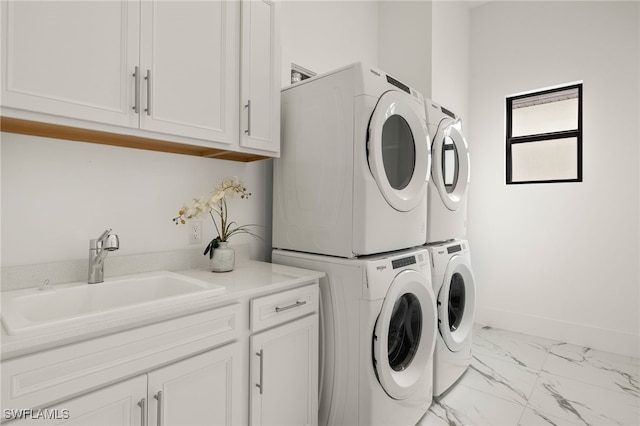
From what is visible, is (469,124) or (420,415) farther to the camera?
(469,124)

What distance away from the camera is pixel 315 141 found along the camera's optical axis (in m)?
1.77

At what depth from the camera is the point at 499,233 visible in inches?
135

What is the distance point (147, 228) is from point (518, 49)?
3.60 metres

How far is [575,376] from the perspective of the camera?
245cm

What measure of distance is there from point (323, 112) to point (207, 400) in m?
1.34

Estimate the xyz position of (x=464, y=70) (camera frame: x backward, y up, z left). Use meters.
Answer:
(-3.49, 1.44, -1.46)

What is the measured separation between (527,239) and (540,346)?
3.12 ft

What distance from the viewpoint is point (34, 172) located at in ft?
4.30

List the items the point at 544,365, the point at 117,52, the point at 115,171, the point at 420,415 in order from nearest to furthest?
the point at 117,52 < the point at 115,171 < the point at 420,415 < the point at 544,365

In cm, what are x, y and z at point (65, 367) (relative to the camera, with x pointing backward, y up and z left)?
(-88, -40, 65)

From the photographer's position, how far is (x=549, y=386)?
2.31 metres

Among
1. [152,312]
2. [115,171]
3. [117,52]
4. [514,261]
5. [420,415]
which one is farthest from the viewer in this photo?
[514,261]

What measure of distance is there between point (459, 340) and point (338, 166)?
1.48 m

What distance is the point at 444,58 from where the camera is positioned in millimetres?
3092

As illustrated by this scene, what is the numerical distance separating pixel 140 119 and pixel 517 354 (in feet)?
10.3

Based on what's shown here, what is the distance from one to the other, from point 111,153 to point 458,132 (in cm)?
218

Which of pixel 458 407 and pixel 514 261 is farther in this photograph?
pixel 514 261

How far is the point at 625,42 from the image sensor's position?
279 cm

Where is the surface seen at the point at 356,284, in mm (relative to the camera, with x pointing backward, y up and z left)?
(-1595, -330, -169)

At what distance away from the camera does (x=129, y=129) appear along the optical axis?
1.27 meters

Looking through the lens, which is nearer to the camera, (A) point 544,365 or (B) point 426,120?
(B) point 426,120

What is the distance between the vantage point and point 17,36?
1023 mm
